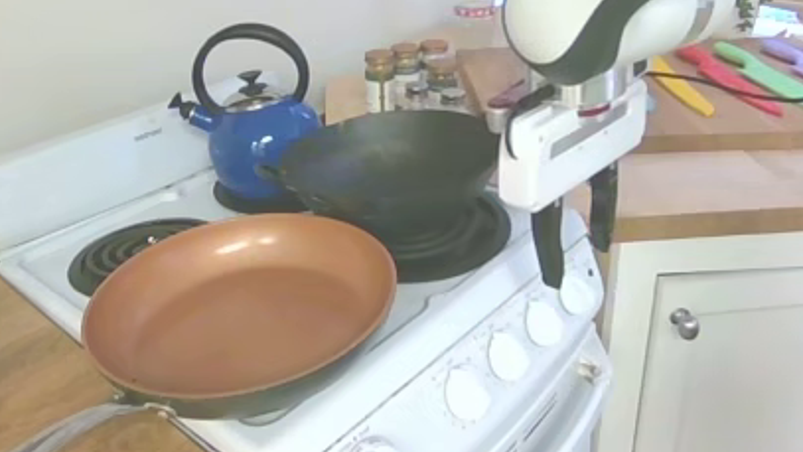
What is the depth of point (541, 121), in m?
0.638
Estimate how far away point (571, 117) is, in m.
0.662
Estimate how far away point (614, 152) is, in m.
0.724
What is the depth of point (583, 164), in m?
0.689
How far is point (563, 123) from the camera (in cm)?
65.5
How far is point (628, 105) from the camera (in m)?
0.733
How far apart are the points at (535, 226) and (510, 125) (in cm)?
12.1
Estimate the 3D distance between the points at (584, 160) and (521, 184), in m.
0.084
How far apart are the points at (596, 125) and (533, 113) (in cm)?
8.7
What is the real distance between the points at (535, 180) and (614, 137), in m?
0.128
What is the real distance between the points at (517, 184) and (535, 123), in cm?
5.3
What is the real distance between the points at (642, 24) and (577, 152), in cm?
18.3
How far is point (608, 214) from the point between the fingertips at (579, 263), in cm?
5.7
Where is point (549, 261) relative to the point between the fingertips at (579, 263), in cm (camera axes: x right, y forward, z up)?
-4.0, -3.9, 0.8
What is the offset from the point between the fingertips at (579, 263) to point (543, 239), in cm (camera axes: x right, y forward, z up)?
-4.8, -4.7, 2.9
